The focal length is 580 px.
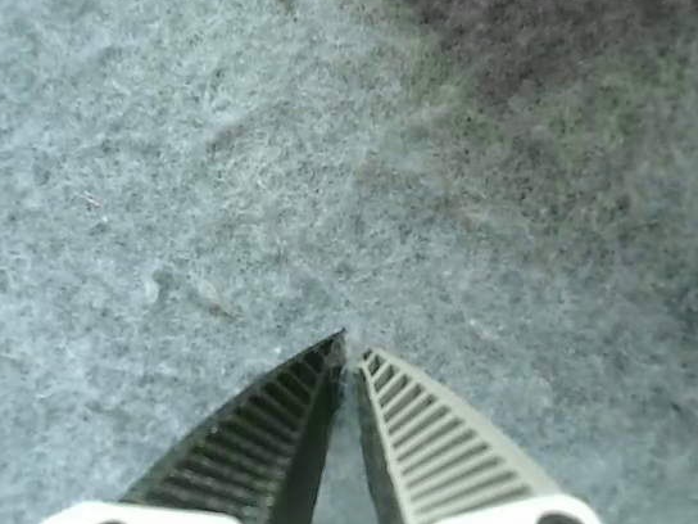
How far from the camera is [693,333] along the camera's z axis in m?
0.125

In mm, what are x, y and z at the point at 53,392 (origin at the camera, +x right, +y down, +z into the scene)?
(-75, 33, 151)

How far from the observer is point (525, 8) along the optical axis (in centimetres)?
13.7

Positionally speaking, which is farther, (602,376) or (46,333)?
(46,333)

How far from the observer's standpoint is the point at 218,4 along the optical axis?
152mm

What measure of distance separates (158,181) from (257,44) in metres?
0.043

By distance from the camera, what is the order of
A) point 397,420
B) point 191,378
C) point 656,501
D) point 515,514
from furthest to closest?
point 191,378 > point 656,501 > point 397,420 > point 515,514

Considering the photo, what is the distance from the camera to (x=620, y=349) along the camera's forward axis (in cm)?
12.7

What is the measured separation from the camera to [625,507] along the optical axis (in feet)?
0.409

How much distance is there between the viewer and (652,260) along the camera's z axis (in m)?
0.128

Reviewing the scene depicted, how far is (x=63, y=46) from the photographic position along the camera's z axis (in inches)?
6.23

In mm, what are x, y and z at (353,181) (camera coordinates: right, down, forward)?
(1, -20, 141)

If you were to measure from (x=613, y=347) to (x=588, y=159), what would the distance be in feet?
0.141

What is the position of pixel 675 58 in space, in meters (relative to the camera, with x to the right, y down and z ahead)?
(0.075, -0.046, 0.130)

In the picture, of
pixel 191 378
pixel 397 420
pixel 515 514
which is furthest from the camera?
pixel 191 378

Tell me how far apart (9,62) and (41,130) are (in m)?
0.022

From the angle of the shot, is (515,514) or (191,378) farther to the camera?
(191,378)

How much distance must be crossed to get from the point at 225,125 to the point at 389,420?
8.6 cm

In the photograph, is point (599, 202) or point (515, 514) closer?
point (515, 514)

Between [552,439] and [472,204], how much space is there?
56 mm

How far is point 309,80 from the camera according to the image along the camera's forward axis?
14.5cm

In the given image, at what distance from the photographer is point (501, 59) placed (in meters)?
0.137

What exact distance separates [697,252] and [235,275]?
10.7cm
